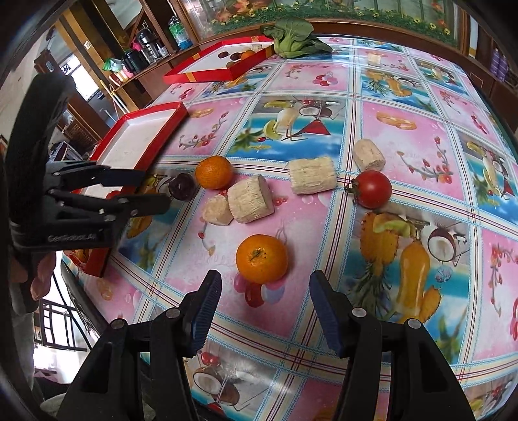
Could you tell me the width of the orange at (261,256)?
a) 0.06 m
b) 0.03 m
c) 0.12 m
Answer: b
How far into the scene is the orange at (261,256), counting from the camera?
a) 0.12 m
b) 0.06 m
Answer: a
